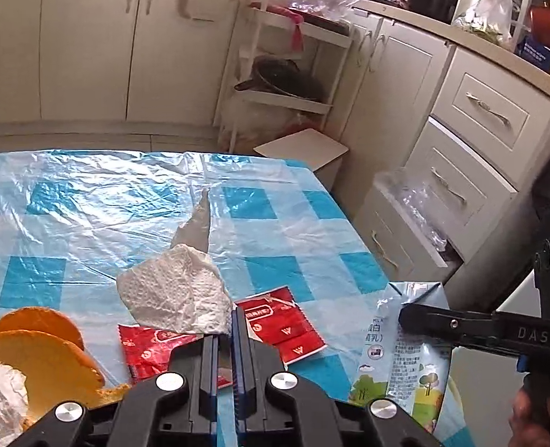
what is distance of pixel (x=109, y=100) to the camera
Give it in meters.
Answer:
around 1.104 meters
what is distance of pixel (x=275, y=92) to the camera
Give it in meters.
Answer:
around 1.093 meters
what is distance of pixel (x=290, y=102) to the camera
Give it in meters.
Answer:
around 1.119 meters
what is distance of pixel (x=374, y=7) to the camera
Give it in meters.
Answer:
around 0.899 meters
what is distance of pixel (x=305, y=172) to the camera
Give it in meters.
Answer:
around 0.472 meters
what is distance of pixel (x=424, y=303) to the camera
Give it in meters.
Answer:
around 0.201 meters
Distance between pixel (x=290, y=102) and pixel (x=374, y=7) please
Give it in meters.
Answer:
around 0.484 meters
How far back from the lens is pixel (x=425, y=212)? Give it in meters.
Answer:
around 0.762 meters
